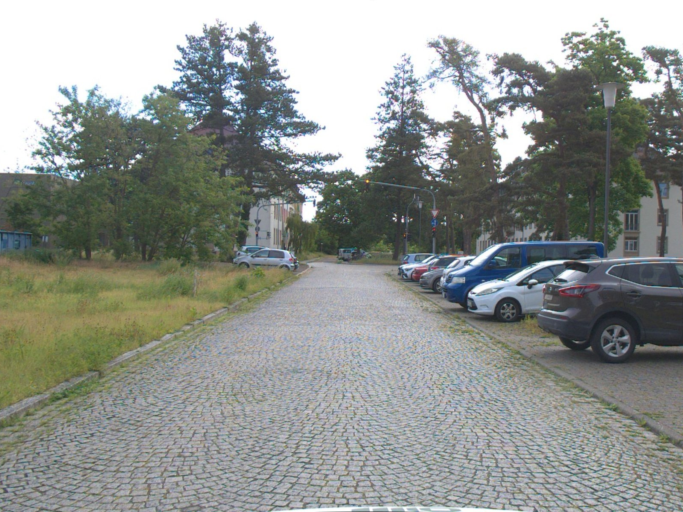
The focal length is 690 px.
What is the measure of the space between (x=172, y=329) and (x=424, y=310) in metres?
8.69

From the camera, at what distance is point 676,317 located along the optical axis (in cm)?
1049

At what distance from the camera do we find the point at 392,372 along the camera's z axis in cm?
878

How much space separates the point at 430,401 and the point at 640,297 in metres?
5.00

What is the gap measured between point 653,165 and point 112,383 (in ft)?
249

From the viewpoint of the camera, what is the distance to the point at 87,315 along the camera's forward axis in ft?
48.7

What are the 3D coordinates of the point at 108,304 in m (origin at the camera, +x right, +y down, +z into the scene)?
(-5.31, 1.06, 15.98)

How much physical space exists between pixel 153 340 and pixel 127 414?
16.9ft

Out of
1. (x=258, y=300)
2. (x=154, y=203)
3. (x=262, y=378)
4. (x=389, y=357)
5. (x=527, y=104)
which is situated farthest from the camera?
(x=527, y=104)

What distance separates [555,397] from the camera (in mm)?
7845

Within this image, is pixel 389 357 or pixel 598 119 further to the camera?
pixel 598 119

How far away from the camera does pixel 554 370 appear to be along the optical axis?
387 inches

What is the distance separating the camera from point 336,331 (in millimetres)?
13321

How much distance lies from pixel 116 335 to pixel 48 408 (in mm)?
3947

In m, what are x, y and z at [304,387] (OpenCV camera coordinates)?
(-0.42, 1.44, 7.96)

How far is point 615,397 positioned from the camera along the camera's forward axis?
7850 millimetres

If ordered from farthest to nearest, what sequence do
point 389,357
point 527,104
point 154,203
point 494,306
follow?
1. point 527,104
2. point 154,203
3. point 494,306
4. point 389,357

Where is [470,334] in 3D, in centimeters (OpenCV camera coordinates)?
(271, 157, 1437)

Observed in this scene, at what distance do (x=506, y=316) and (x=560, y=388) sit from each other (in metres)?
8.41

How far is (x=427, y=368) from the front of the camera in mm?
9261

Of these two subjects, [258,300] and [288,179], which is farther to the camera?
[288,179]

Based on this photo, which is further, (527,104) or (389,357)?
(527,104)

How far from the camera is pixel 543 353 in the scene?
11602 millimetres
